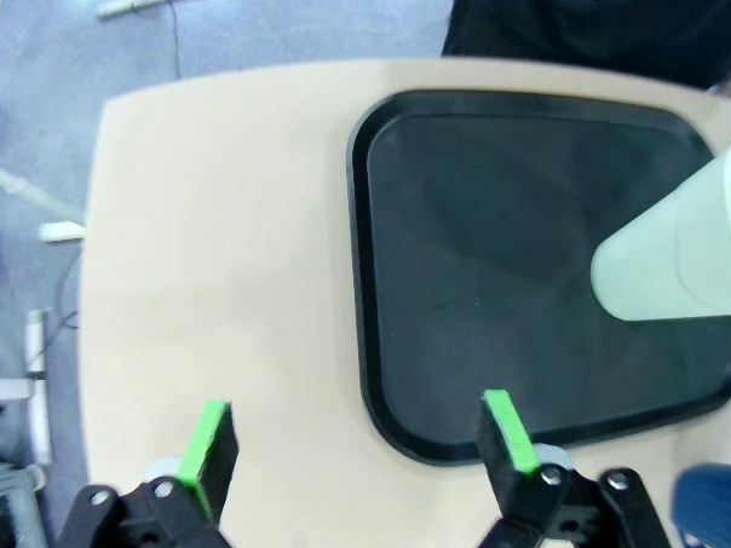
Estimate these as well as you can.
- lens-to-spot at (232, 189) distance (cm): 30.9
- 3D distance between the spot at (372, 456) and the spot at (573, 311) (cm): 17.4
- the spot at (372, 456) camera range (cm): 27.6
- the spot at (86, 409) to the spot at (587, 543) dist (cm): 33.3
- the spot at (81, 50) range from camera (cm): 137.7
